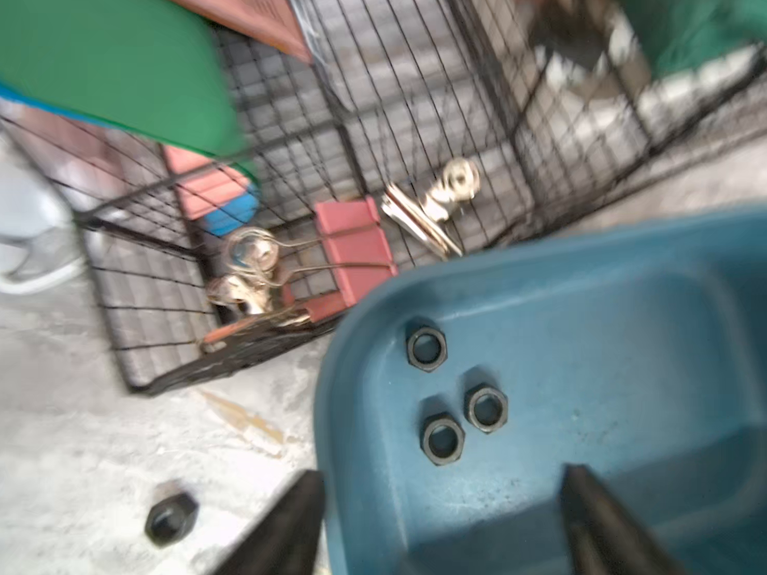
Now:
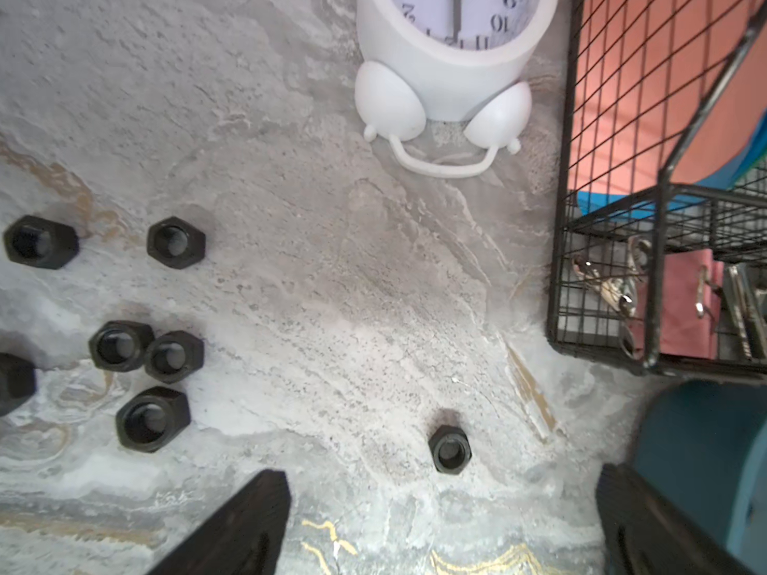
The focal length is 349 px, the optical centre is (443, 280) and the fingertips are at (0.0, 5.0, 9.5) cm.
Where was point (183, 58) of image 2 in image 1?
out of view
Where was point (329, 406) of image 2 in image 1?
[43, 545]
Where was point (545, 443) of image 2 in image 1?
[281, 456]
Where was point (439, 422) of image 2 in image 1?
[160, 498]
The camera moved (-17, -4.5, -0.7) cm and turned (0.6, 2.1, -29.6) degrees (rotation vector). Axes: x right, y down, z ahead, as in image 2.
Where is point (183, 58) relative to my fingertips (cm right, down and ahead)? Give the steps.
In image 1: out of view, so can't triangulate
Depth: about 15.5 cm
Right of the camera: about -11.6 cm
Down from the camera: about -9.3 cm
From the fingertips = (right, down, depth) - fingertips = (-11.6, -9.3, 15.5) - (0.0, 5.0, 9.5) = (-11.6, -14.3, 6.0) cm
Between the fingers? no
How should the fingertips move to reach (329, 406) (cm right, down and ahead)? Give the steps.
In image 1: (43, 545)
Lens distortion: small
Without the rotation = (43, 545) rotated by (-0.6, -2.1, 29.6) degrees = (-76, 315)
Parallax in x = -76 - 329 = -405 px
Pixels from centre = -76 - 443 = -519 px
Depth = (focal length * move right - pixels from centre * move ahead) / parallax = (349 * (-17) - (-519) * (-0.7)) / (-405) = (-5933 - 363.3) / (-405) = -6296.3 / (-405) = 15.5 cm
Right of the camera: about -5.1 cm
Down from the camera: about 5.2 cm
From the fingertips = (right, down, depth) - fingertips = (-5.1, 5.2, 15.5) - (0.0, 5.0, 9.5) = (-5.1, 0.2, 6.0) cm
Between the fingers? no
